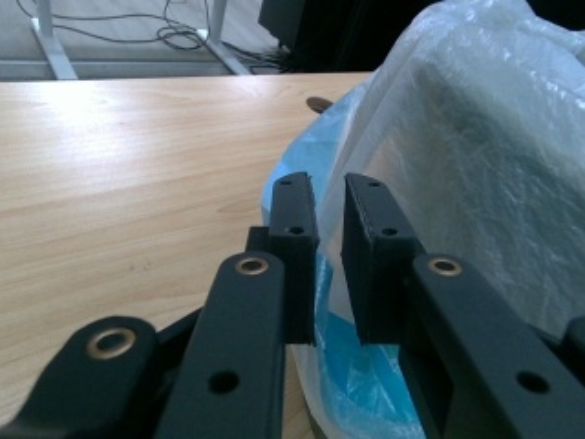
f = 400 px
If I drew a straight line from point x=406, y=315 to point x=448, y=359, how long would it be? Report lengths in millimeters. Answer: 22 mm.
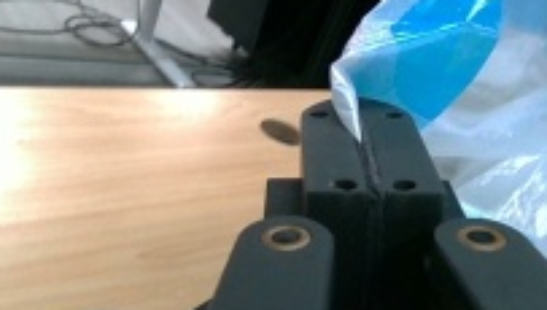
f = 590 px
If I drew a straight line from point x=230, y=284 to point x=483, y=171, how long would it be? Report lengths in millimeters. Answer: 106 mm.
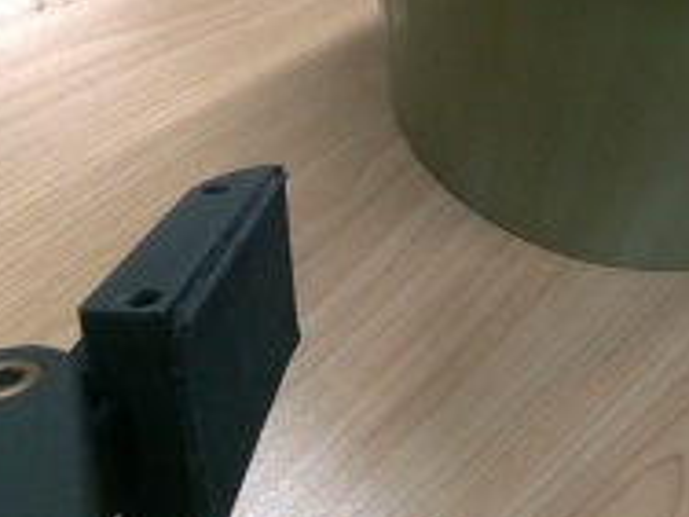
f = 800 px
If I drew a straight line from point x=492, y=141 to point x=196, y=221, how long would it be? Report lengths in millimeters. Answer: 126 mm.
